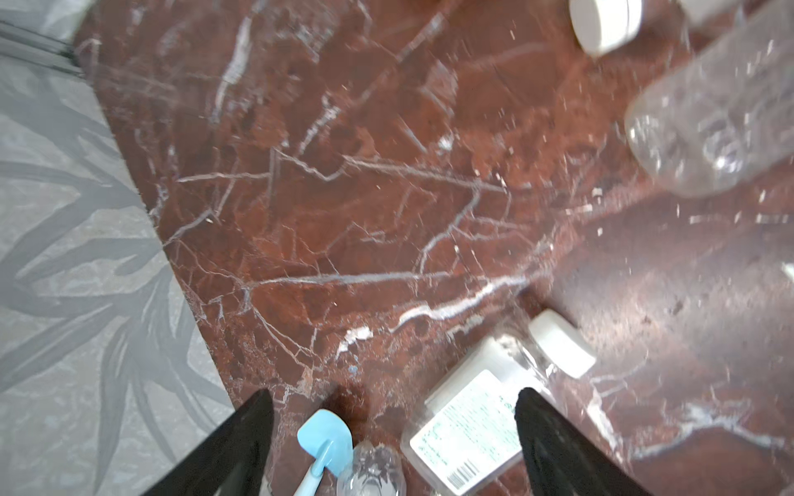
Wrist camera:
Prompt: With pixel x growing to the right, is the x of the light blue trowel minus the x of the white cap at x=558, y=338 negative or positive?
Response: Negative

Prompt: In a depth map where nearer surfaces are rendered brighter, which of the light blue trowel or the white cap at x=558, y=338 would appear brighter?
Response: The white cap

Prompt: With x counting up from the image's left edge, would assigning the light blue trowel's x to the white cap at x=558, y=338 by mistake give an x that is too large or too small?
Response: Too small

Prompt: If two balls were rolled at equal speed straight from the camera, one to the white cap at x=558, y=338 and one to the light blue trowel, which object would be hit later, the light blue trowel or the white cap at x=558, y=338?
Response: The light blue trowel

